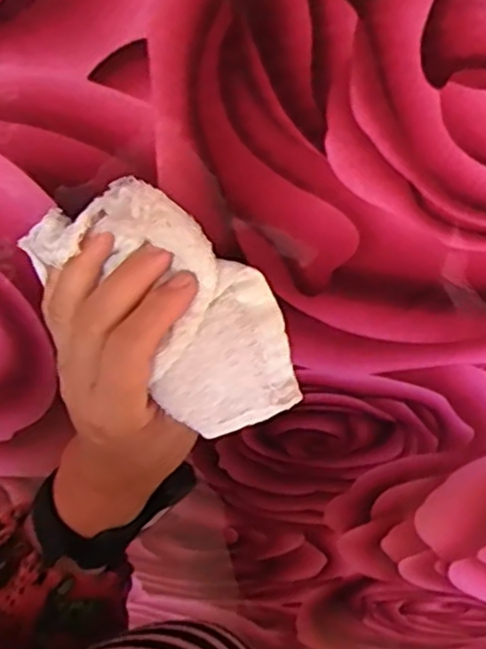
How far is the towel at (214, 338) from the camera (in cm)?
33.7
